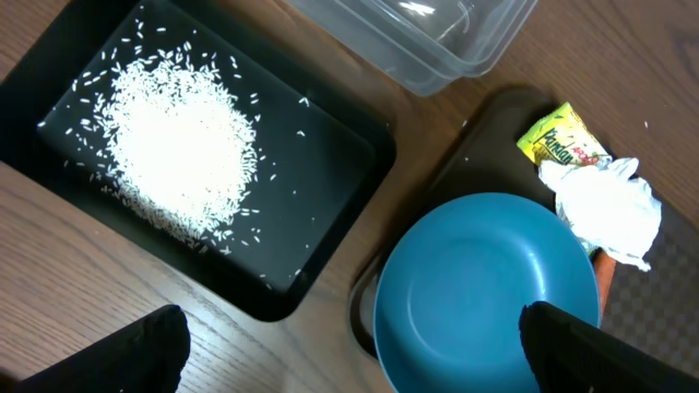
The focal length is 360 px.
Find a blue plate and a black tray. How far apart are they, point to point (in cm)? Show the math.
Blue plate: pixel (488, 257), depth ≈ 34.1 cm
Black tray: pixel (329, 165), depth ≈ 32.5 cm
Difference across the image ≈ 17.5 cm
Depth difference = 34.1 - 32.5 = 1.6 cm
Straight-line distance = sqrt(difference across the image^2 + depth difference^2) = sqrt(17.5^2 + 1.6^2) = 17.6 cm
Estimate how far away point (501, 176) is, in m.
0.35
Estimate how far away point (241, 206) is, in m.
0.31
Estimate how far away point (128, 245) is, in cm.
30.1
